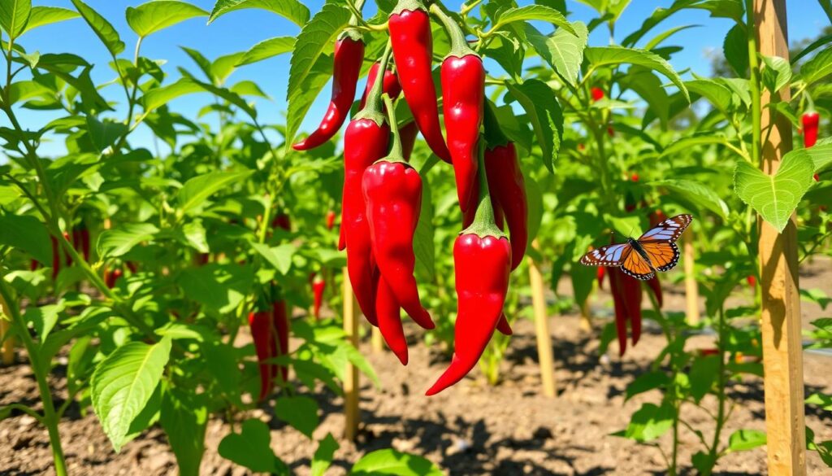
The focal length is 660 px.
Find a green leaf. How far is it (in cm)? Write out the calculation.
Position in the image: (127, 385)
Opposite edges: (104, 432), (162, 338)
Apparent span = sqrt((162 - 104)^2 + (432 - 338)^2) = 110 px
Real span ≈ 9.6 cm
Distance from the camera = focal length * real span / apparent span = 660 * 9.6 / 110 = 57.6 cm
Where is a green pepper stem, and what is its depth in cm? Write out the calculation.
Position in the image: (396, 134)
Opposite edges: (387, 95), (396, 161)
Apparent span = sqrt((396 - 387)^2 + (161 - 95)^2) = 67 px
Real span ≈ 4.0 cm
Distance from the camera = focal length * real span / apparent span = 660 * 4.0 / 67 = 39.4 cm
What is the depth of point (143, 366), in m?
0.60
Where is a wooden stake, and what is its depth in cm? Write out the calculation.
Position in the image: (351, 369)
Opposite edges: (344, 268), (351, 439)
Apparent span = sqrt((351 - 344)^2 + (439 - 268)^2) = 171 px
Real span ≈ 28.5 cm
Distance from the camera = focal length * real span / apparent span = 660 * 28.5 / 171 = 110.0 cm
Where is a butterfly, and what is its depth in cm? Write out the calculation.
Position in the image: (643, 250)
Opposite edges: (581, 264), (692, 220)
Apparent span = sqrt((692 - 581)^2 + (264 - 220)^2) = 119 px
Real span ≈ 9.4 cm
Distance from the camera = focal length * real span / apparent span = 660 * 9.4 / 119 = 52.1 cm
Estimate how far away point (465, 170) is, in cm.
38.5
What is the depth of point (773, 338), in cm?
54.3
